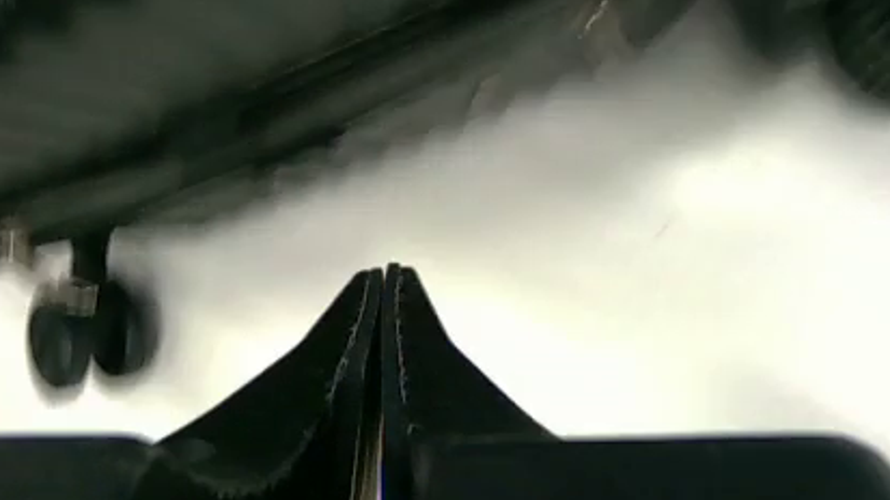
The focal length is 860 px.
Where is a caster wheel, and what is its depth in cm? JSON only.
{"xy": [59, 335], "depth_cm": 42.8}
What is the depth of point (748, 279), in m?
0.311
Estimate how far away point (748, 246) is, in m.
0.312
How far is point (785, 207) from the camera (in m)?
0.308
